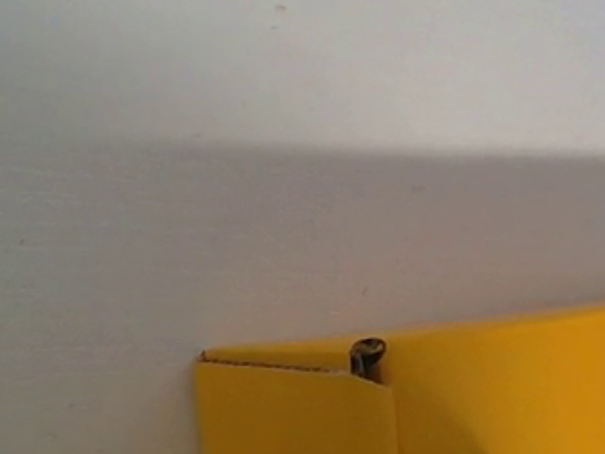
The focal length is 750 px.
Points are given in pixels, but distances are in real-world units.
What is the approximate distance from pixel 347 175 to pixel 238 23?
31mm

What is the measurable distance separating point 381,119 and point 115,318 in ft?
0.201

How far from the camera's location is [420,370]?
8.5 centimetres

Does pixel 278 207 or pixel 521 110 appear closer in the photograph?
pixel 278 207

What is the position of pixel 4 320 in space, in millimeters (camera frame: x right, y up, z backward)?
(-37, -12, -97)

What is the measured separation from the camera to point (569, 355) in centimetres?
10.1

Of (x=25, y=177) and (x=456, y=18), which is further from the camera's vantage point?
(x=456, y=18)

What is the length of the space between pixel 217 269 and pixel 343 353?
1.37 inches

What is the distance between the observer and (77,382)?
0.333ft

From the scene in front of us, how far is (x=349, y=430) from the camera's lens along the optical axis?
0.272ft

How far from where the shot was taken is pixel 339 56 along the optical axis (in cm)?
13.3

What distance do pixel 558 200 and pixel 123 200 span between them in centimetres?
10.5

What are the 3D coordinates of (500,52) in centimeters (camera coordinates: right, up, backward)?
(4.3, 3.8, -16.0)

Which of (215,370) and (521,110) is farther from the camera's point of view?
(521,110)

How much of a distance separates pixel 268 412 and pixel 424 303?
0.178 ft

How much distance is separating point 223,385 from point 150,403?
1.1 cm

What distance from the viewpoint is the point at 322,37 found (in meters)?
0.131

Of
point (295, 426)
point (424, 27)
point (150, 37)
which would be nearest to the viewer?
point (295, 426)

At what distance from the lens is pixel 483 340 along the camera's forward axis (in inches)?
3.62

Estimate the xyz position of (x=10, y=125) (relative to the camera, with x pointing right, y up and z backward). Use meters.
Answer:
(-0.037, 0.013, -0.099)

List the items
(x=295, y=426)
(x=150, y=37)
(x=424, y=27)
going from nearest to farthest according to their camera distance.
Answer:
(x=295, y=426) < (x=150, y=37) < (x=424, y=27)

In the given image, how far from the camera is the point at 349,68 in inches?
5.28

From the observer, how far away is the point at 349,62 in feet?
0.440
